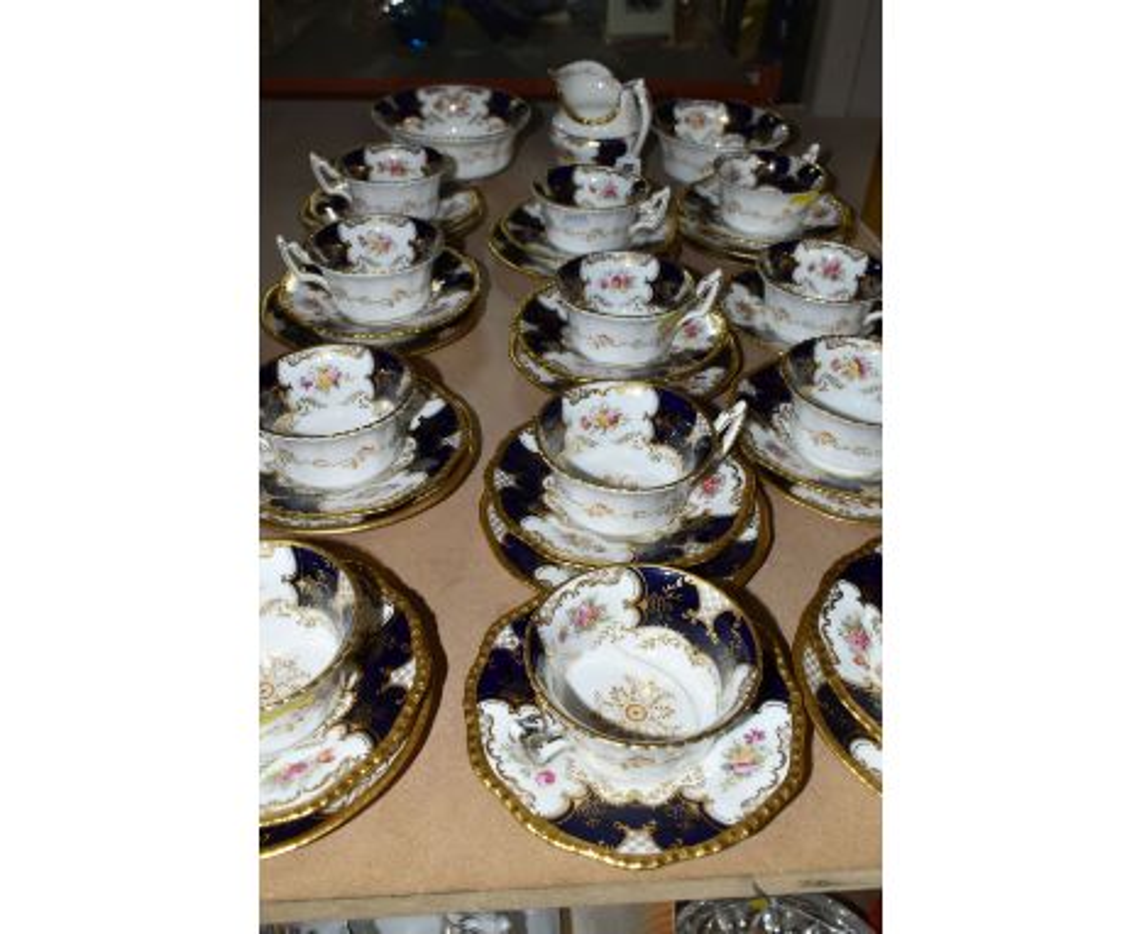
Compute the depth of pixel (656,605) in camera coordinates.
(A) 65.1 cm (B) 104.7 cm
A
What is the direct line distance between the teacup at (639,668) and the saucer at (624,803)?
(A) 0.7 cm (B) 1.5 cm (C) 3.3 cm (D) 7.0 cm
D
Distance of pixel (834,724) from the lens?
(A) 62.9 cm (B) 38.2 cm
A
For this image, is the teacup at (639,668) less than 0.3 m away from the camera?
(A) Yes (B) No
B
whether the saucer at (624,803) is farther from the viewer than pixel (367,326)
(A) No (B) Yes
A
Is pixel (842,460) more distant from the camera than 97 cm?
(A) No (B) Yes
A
